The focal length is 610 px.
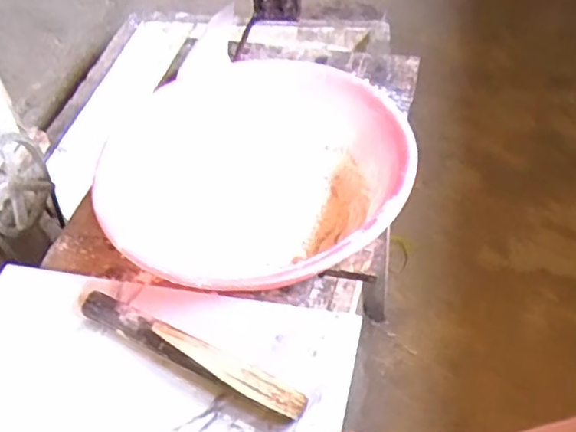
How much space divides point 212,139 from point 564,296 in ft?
4.172

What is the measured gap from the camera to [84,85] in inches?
90.58

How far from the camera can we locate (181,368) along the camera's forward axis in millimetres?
714

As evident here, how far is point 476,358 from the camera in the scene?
167.8 centimetres

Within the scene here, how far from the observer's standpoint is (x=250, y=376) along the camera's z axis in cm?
67.7

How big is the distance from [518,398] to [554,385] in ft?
0.368

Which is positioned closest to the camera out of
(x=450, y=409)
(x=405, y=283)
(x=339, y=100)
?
(x=339, y=100)

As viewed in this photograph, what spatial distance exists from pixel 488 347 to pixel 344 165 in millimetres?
1015

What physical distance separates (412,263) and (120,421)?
1264 millimetres

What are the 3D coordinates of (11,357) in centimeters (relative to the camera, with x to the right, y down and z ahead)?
(-34.3, 17.5, 76.6)

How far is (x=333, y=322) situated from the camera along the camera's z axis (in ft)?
2.411

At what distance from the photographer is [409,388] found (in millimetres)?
1615

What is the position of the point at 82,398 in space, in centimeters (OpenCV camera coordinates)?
(-23.7, 21.1, 70.9)

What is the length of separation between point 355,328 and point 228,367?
0.521ft

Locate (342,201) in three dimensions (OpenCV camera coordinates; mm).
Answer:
(79, -21, 884)

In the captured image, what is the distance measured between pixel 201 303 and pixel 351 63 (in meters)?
0.572

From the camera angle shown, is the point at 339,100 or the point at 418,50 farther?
the point at 418,50

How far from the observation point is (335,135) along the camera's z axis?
0.944m

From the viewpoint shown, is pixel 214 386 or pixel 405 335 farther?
pixel 405 335

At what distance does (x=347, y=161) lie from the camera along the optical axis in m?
0.920

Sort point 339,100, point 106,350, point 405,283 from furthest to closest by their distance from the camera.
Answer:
point 405,283, point 339,100, point 106,350

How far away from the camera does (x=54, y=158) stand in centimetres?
198.3
